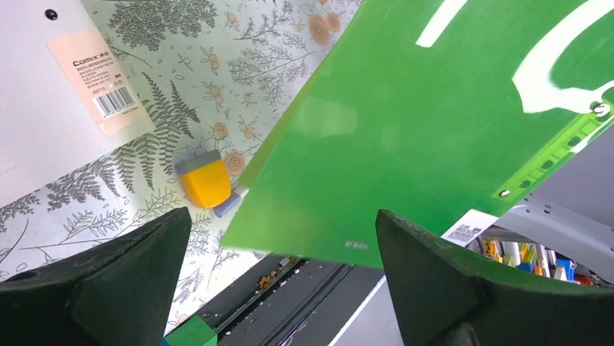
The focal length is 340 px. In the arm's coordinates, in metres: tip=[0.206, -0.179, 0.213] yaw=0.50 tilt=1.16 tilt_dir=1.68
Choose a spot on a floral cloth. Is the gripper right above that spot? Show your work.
Floral cloth: pixel (220, 46)
Spot straight below the gripper: (134, 217)
Offset right in the image ≈ 0.078 m
Offset up in the image ≈ 0.191 m
Image right, in the arm's axes = (cos(yaw), sin(yaw)) = (cos(0.50), sin(0.50)) = (0.878, 0.479)
Image up, in the arm's axes = (-sin(yaw), cos(yaw)) = (-0.479, 0.878)
Move = offset right * image right + offset up * image up = 0.078 * (0.878, 0.479) + 0.191 * (-0.479, 0.878) = (-0.023, 0.205) m
Goal = tip + move = (0.206, -0.179) + (-0.023, 0.205) = (0.183, 0.026) m
Distance to move = sqrt((-0.023)^2 + 0.205^2) = 0.206 m
Lined up (within 0.02 m)? 0.206 >= 0.02, so no
